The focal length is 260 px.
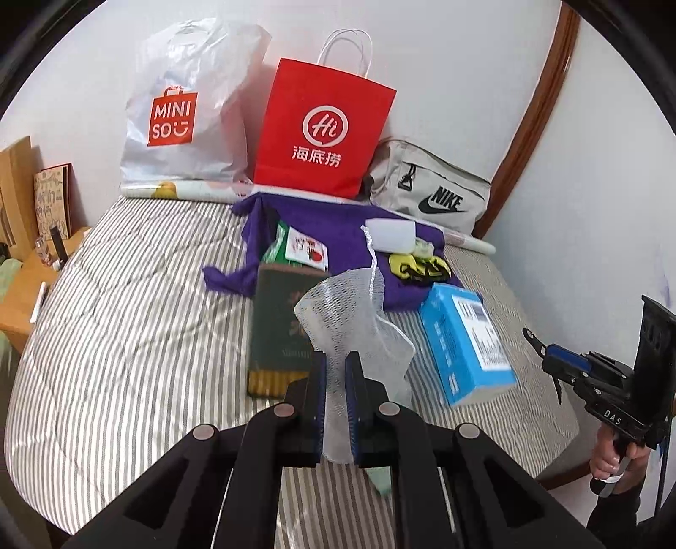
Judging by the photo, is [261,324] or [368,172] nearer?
[261,324]

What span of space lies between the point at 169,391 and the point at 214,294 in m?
0.13

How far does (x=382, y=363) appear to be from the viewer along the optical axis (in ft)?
0.48

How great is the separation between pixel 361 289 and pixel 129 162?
482 mm

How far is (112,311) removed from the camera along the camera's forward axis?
0.21 meters

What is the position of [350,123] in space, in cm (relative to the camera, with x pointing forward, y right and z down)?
(41.4, 3.2, -32.1)

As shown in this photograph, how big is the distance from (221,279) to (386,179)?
427mm

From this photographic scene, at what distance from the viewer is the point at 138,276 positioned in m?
0.26

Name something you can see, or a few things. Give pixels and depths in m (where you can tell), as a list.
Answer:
- small packet [306, 249]: 0.357 m
- grey Nike bag [431, 190]: 0.519 m
- purple cloth [338, 236]: 0.435 m
- white sponge block [391, 234]: 0.399 m
- white mesh bag [351, 321]
- white Miniso bag [186, 110]: 0.282 m

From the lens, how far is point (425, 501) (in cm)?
4.2

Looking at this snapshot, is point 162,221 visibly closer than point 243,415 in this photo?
No

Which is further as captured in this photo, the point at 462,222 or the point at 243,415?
the point at 462,222

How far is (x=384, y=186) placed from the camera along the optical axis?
0.54 m

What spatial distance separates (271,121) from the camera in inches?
15.25

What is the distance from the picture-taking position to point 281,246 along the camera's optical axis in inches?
13.42

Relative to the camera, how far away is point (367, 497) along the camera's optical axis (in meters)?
0.18

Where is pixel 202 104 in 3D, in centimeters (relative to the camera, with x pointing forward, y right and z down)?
(28.6, -20.5, -29.4)

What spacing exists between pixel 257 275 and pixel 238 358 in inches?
3.32
